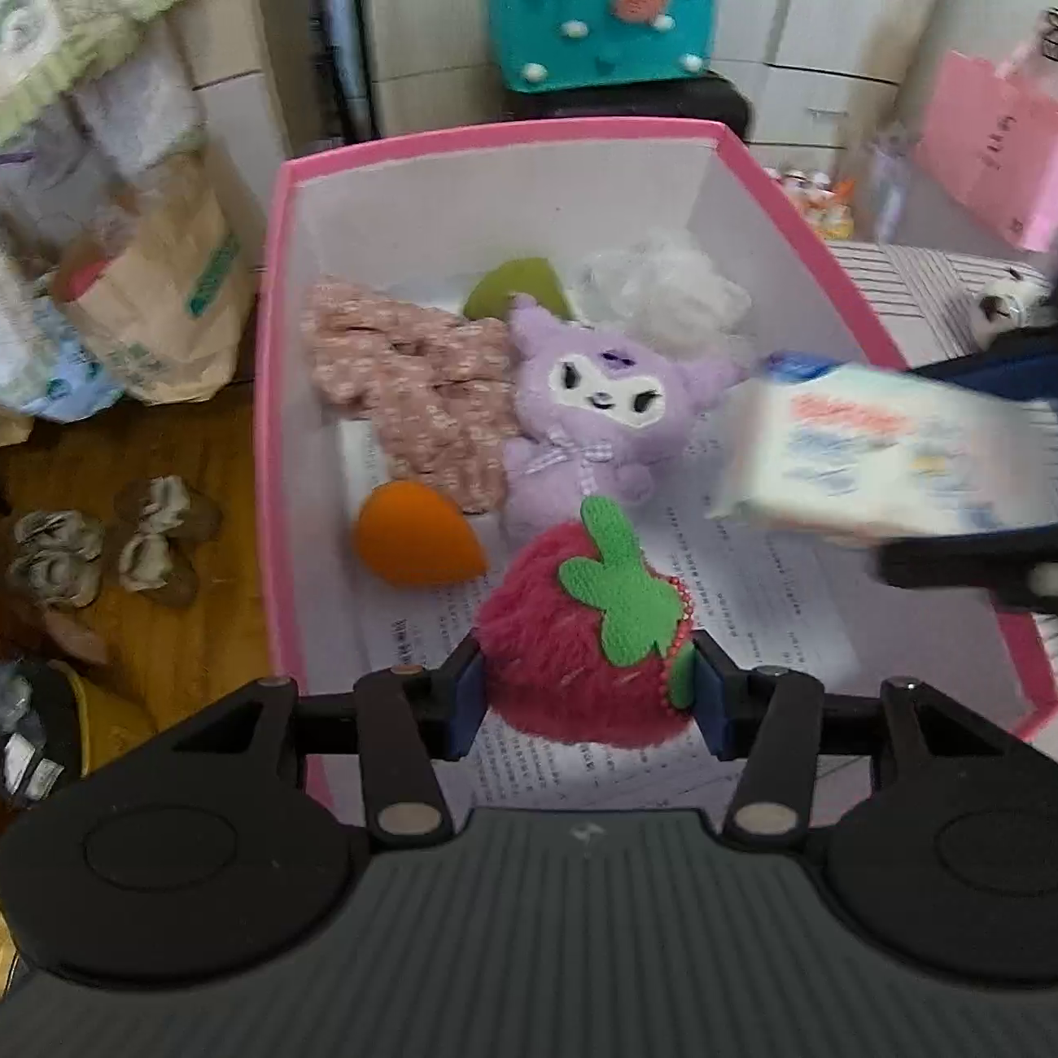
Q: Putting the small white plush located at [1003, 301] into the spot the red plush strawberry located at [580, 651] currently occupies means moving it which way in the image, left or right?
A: Left
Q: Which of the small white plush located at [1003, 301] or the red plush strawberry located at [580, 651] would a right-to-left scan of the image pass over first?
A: The small white plush
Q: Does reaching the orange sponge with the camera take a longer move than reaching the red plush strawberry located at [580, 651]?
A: Yes
